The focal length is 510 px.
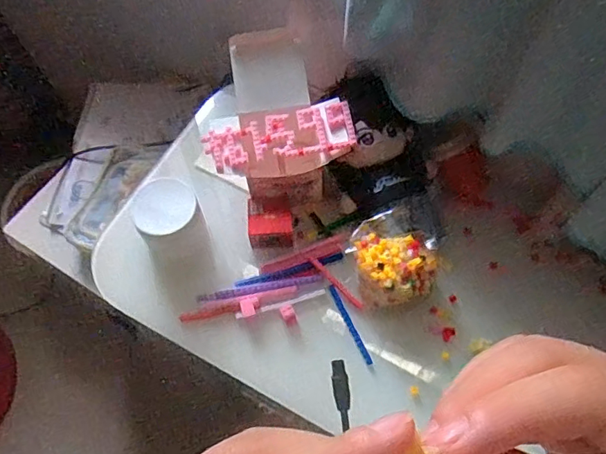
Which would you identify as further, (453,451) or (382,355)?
(382,355)

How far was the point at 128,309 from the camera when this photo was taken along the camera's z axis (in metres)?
0.599

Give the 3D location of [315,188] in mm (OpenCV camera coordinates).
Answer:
(15, -47, 620)

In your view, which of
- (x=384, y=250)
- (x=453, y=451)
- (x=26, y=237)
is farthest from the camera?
(x=26, y=237)

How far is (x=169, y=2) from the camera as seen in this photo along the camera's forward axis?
0.844 meters

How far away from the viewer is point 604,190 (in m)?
0.529

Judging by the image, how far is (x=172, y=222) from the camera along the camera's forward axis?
582 millimetres

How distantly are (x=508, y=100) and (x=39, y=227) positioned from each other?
72.8cm

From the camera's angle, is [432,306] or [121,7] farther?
[121,7]

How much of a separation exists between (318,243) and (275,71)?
0.217 meters

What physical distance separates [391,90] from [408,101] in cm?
2.3

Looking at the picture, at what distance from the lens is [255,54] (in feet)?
2.027

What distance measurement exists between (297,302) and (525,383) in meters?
0.470

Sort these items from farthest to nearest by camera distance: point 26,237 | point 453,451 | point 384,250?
point 26,237
point 384,250
point 453,451

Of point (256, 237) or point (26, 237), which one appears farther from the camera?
point (26, 237)

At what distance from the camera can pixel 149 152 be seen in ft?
2.779

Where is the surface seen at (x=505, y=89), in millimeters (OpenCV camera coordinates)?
(213, -144, 531)

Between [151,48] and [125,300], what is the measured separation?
49.8 centimetres

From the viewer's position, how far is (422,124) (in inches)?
23.33

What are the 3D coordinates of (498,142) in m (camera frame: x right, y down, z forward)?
(0.221, -0.096, 0.572)

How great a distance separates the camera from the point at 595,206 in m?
0.547

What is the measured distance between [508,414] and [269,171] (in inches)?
21.96

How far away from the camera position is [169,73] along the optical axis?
0.912 m
